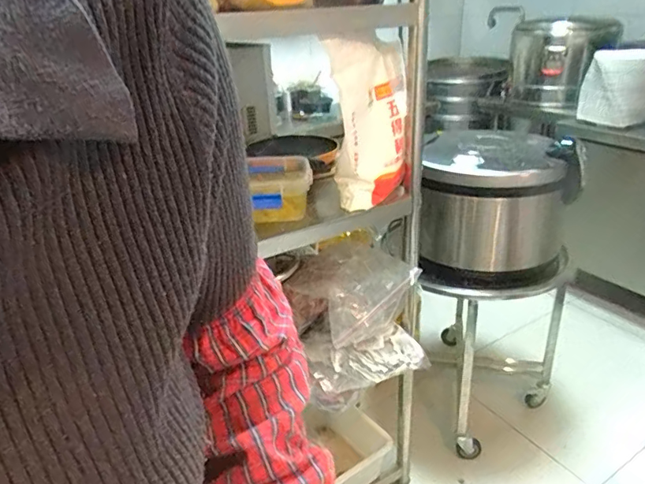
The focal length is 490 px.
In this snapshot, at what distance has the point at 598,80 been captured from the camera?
6.631 ft

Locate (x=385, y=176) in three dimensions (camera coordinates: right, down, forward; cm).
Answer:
(12.5, -13.0, 97.0)

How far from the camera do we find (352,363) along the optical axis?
106.2 centimetres

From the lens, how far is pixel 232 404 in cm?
34.0

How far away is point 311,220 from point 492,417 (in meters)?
1.120

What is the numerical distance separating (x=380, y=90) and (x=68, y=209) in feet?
2.823

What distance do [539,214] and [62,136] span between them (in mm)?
1380

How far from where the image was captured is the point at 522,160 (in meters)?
1.287

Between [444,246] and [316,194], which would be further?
[444,246]

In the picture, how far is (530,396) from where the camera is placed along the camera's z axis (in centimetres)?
175.3

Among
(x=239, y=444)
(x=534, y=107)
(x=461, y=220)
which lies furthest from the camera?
(x=534, y=107)

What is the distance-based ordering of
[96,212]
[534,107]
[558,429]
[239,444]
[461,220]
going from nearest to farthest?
[96,212] < [239,444] < [461,220] < [558,429] < [534,107]

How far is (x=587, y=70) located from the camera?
2100 mm

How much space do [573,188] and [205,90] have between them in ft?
4.217

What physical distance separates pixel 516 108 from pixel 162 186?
2.760 m

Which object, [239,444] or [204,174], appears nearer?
[204,174]

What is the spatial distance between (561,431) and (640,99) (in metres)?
1.311

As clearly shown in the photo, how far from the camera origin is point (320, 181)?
3.679 ft

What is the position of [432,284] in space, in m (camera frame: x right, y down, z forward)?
(0.302, 0.118, 1.352)

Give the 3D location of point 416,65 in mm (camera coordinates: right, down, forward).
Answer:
(180, -336, 941)

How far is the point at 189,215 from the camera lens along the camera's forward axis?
205 mm

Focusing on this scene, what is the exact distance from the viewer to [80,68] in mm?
160

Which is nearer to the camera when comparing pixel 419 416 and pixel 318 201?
pixel 318 201
